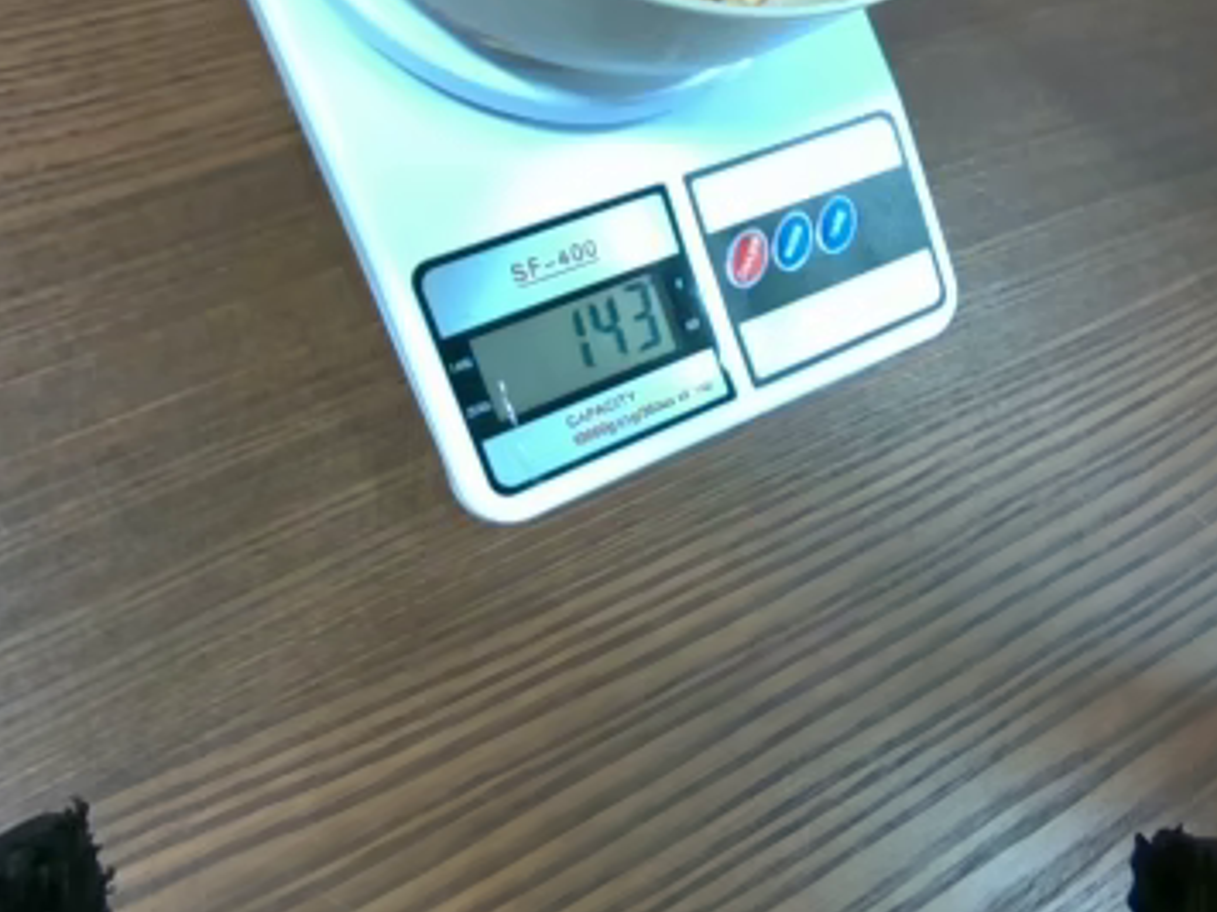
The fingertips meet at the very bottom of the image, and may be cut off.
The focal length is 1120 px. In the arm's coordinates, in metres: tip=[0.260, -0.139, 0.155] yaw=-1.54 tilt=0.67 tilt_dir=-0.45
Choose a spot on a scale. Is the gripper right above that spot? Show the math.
Scale: pixel (656, 252)
Spot straight below the gripper: (380, 726)
Gap right in the image ~ 0.057 m
Gap up in the image ~ 0.112 m
Image right, in the arm's axes = (cos(yaw), sin(yaw)) = (cos(-1.54), sin(-1.54)) = (0.031, -1.000)
Image up, in the arm's axes = (-sin(yaw), cos(yaw)) = (1.000, 0.031)
Move = gap right * image right + gap up * image up = 0.057 * (0.031, -1.000) + 0.112 * (1.000, 0.031) = (0.114, -0.054) m
Goal = tip + move = (0.260, -0.139) + (0.114, -0.054) = (0.374, -0.193) m
Distance to move = sqrt(0.114**2 + (-0.054)**2) = 0.126 m
Lined up (within 0.02 m)? 0.126 >= 0.02, so no
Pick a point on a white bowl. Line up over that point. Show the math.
White bowl: pixel (550, 8)
Spot straight below the gripper: (380, 726)
Gap right in the image ~ 0.013 m
Gap up in the image ~ 0.130 m
Image right, in the arm's axes = (cos(yaw), sin(yaw)) = (cos(-1.54), sin(-1.54)) = (0.031, -1.000)
Image up, in the arm's axes = (-sin(yaw), cos(yaw)) = (1.000, 0.031)
Move = gap right * image right + gap up * image up = 0.013 * (0.031, -1.000) + 0.130 * (1.000, 0.031) = (0.130, -0.009) m
Goal = tip + move = (0.260, -0.139) + (0.130, -0.009) = (0.390, -0.148) m
Distance to move = sqrt(0.130**2 + (-0.009)**2) = 0.130 m
Lined up already (within 0.02 m)? 0.130 >= 0.02, so no
